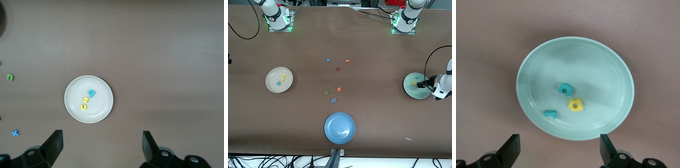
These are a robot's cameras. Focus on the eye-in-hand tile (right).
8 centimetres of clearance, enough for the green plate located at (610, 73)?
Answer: no
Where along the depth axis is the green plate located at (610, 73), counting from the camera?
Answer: 22.4 centimetres
